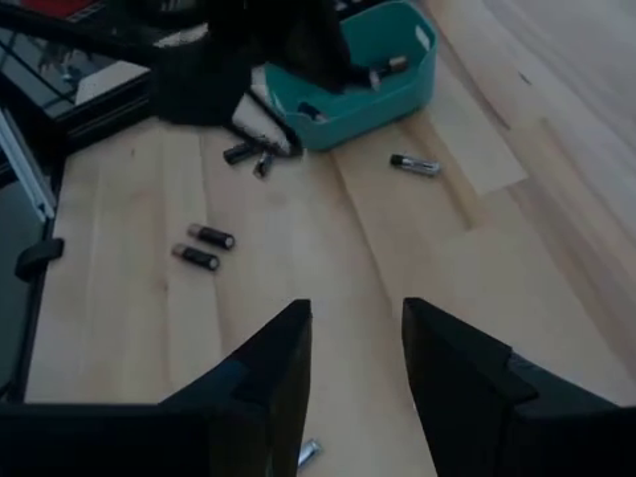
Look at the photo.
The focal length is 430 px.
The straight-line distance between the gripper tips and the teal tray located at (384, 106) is 12.4in.
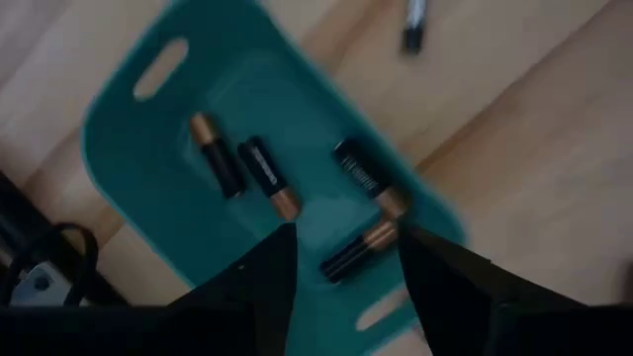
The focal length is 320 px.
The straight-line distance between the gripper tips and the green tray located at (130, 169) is 4.4in.
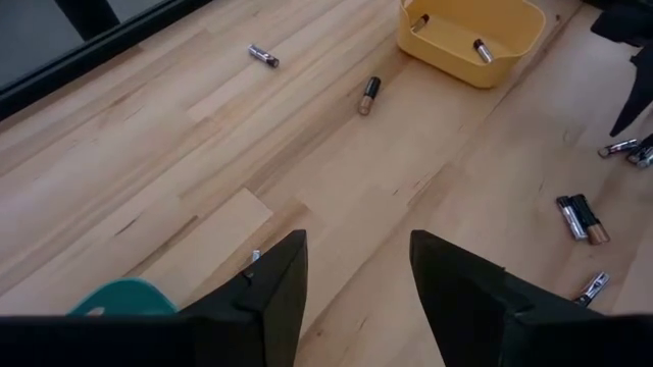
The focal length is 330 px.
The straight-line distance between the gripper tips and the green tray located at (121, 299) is 8.4in.
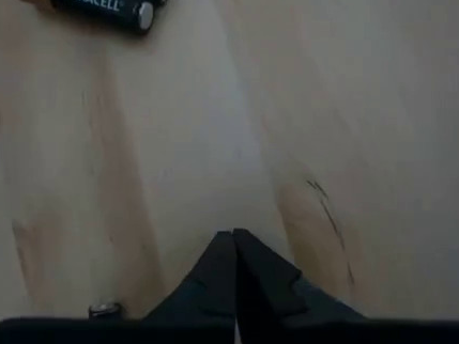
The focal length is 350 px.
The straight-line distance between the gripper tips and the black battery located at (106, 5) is 3.2in.
